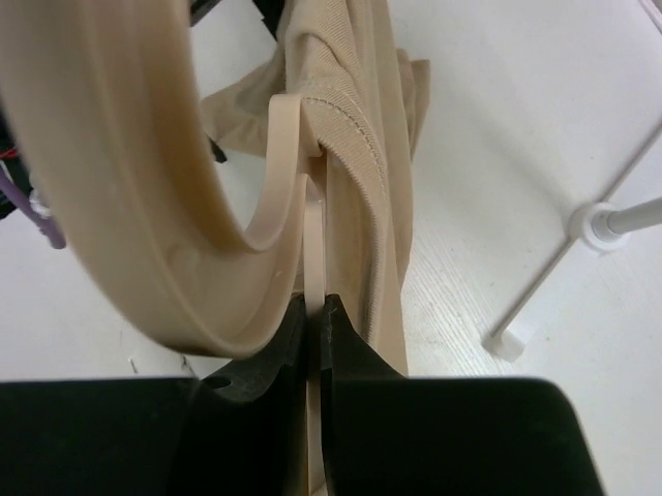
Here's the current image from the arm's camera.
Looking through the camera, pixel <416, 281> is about 18.6in away.
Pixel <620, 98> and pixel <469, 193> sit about 8.8in from each other.
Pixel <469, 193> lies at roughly 19.0in from the camera.
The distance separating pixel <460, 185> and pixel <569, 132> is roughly 5.9in.
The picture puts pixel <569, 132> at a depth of 19.3in.
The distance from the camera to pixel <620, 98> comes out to 19.4in.
